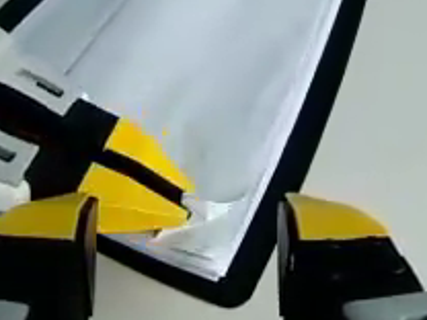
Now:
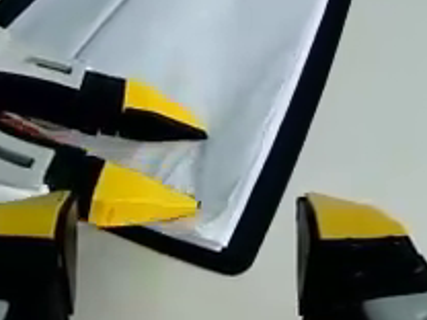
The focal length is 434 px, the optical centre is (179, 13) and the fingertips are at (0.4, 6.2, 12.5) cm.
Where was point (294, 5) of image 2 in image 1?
[304, 0]
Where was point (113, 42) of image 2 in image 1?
[117, 45]
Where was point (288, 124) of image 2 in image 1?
[300, 129]
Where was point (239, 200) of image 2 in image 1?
[242, 219]
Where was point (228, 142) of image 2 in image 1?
[233, 152]
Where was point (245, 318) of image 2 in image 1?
out of view
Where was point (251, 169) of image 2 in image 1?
[258, 182]
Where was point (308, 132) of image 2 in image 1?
[321, 138]
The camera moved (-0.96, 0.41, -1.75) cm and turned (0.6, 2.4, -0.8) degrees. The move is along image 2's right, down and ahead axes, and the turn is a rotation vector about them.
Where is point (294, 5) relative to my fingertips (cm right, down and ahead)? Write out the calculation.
Same point in image 1: (304, 0)
Lens distortion: small
Corrected for the turn = (304, 0) rotated by (-0.6, -2.4, 0.8) degrees = (285, 6)
Shift in x = 285 − 294 = -9 px, too small to triangulate
Estimated depth ≈ 28.7 cm
Right of the camera ≈ 7.8 cm
Down from the camera ≈ -0.6 cm
From the fingertips = (right, down, depth) − fingertips = (7.8, -0.6, 28.7) − (0.4, 6.2, 12.5) = (7.4, -6.8, 16.2) cm
Would closing now pinch that exact spot? no
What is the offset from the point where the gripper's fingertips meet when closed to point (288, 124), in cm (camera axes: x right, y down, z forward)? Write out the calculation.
Same point in image 1: (300, 129)
Lens distortion: too large to triangulate
Estimated depth ≈ 21.4 cm
Right of the camera ≈ 5.6 cm
Down from the camera ≈ 5.7 cm
From the fingertips = (right, down, depth) − fingertips = (5.6, 5.7, 21.4) − (0.4, 6.2, 12.5) = (5.2, -0.5, 8.9) cm
Would closing now pinch that exact spot? no
